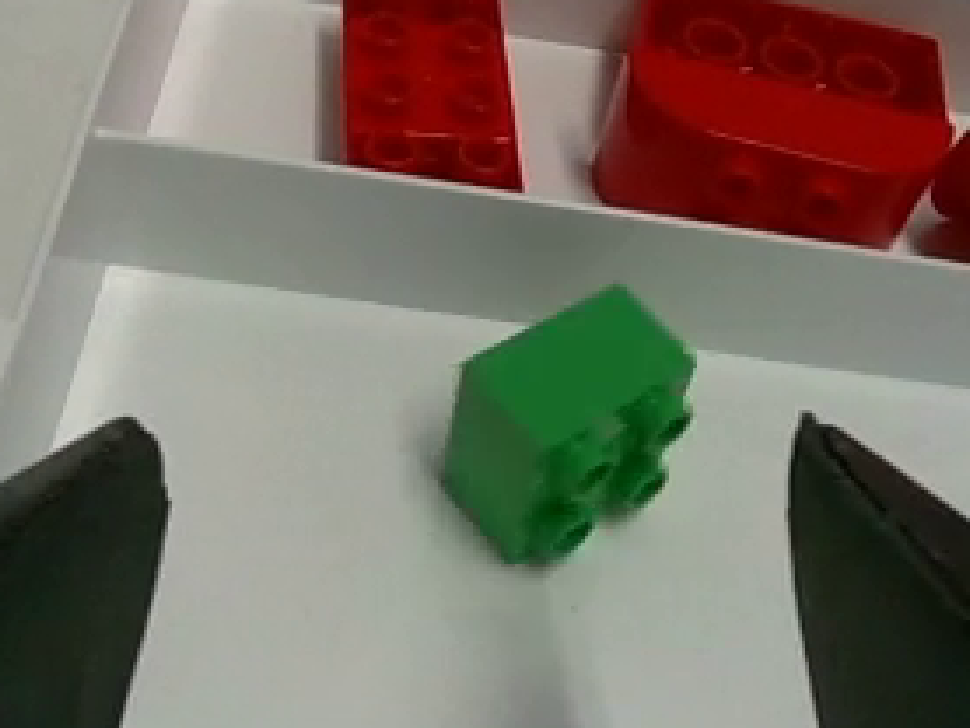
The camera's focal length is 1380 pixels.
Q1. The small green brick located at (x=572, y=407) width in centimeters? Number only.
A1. 4.3

